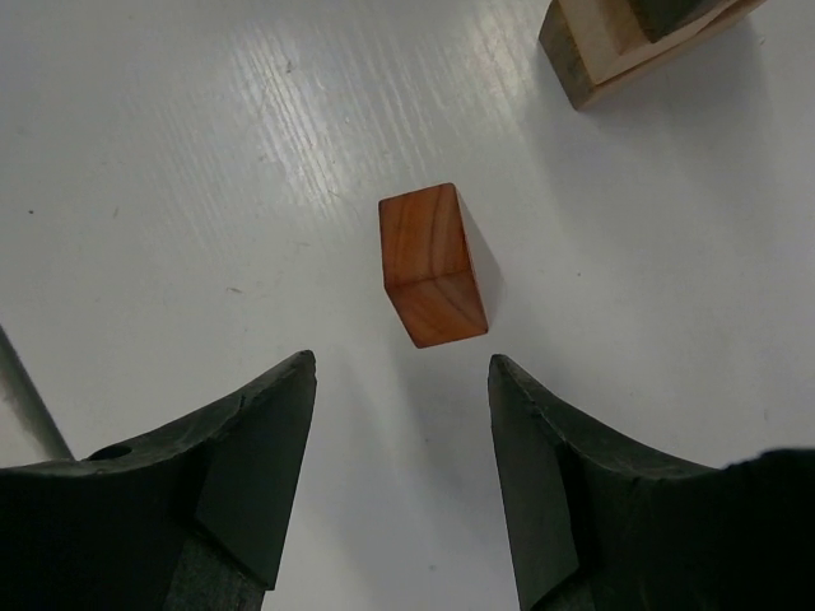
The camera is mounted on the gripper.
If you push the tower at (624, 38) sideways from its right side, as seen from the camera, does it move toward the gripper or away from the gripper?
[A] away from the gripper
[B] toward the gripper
[B] toward the gripper
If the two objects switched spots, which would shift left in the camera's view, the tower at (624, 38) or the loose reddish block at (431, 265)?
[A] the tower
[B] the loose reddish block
[A] the tower
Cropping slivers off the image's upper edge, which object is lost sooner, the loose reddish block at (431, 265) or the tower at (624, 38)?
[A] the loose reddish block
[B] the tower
[B] the tower
